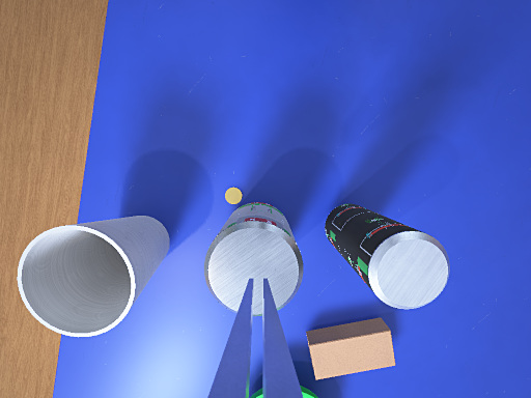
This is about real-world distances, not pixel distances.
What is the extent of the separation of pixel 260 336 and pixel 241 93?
11.04 inches

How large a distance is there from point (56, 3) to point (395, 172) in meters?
1.148

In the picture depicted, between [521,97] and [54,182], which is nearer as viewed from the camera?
[521,97]

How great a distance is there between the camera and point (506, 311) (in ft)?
1.031

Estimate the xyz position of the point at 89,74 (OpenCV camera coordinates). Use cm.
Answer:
(-57.9, -41.2, 87.0)

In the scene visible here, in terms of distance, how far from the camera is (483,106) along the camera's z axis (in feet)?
0.935

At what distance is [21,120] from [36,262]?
0.991m

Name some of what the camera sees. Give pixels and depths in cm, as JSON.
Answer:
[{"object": "coin", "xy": [233, 195], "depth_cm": 29.4}, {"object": "cup", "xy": [90, 273], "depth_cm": 25.4}, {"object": "can", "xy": [253, 258], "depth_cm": 19.1}, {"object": "box", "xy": [351, 348], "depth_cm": 29.1}]

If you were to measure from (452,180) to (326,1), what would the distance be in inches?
9.28

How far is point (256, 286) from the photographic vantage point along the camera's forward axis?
19.4cm

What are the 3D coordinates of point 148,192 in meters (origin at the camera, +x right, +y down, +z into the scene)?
(-0.130, -0.008, 0.295)

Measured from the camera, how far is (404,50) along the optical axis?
27.8 centimetres

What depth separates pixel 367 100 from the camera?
28.4 centimetres

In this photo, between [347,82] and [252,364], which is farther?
[252,364]

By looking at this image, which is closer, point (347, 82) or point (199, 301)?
point (347, 82)

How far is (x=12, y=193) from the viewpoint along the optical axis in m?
0.917

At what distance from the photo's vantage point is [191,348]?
1.045ft

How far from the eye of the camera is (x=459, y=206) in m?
0.298
